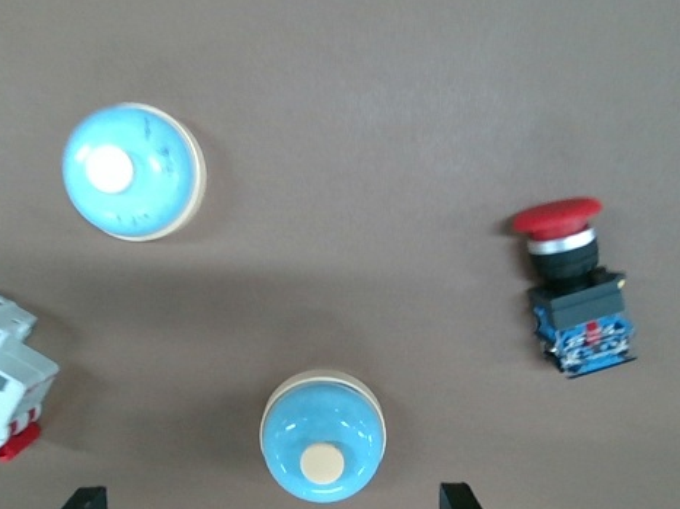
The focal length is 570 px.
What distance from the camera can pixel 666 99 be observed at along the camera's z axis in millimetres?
277

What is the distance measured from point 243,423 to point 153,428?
0.159ft

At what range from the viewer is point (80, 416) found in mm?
287

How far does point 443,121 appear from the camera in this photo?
0.28 m

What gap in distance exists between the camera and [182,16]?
0.884ft

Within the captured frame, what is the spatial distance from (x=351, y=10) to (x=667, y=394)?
248 millimetres

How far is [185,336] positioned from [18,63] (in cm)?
15.6

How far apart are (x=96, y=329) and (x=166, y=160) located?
0.334ft

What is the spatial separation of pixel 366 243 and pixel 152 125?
0.373ft

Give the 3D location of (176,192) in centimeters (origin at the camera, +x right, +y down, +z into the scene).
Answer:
(-7.3, -2.8, 25.1)

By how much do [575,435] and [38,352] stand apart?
0.927 ft

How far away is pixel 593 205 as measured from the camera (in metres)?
0.26

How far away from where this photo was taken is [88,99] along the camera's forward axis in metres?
0.27

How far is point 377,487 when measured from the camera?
294mm

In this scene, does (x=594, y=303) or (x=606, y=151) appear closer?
(x=594, y=303)

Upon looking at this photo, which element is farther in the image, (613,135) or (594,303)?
(613,135)

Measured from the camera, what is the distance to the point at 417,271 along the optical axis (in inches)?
11.16

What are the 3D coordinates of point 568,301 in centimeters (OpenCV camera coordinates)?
(10.3, 2.2, 25.8)

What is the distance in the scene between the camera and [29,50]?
0.883 feet

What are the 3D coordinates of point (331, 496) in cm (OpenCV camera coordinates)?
(-0.4, 11.4, 25.9)
